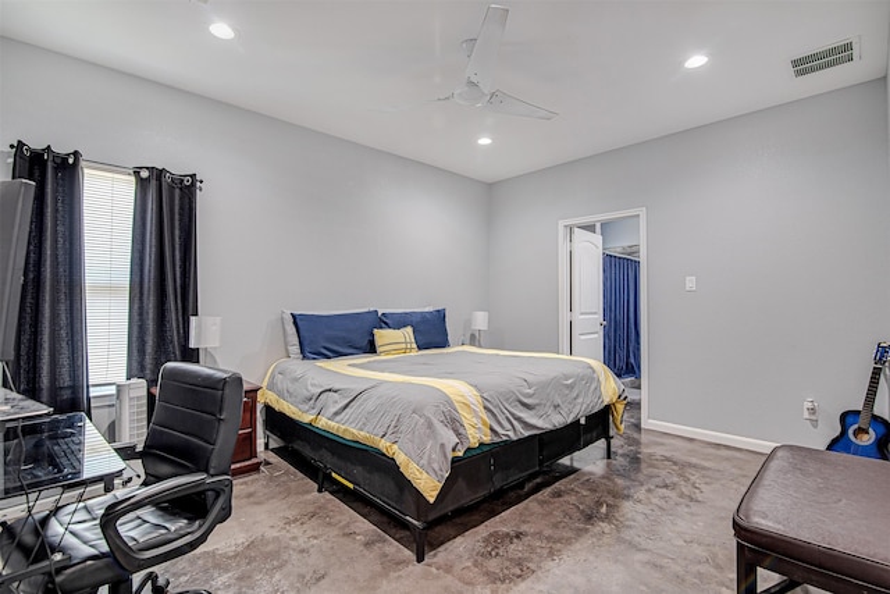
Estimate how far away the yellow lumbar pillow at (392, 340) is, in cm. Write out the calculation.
Edges: (374, 342), (415, 339)
Physical size ≈ 37.8 cm
Apparent size = √((415 − 374)² + (342 − 339)²) = 41 px
Focal length ≈ 440 px
Distance = focal length × physical size ÷ apparent size = 440 × 37.8 ÷ 41 = 405.7 cm
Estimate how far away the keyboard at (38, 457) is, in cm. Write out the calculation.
Edges: (4, 466), (83, 454)
Physical size ≈ 24.9 cm
Apparent size = √((83 − 4)² + (466 − 454)²) = 80 px
Distance = focal length × physical size ÷ apparent size = 440 × 24.9 ÷ 80 = 136.9 cm
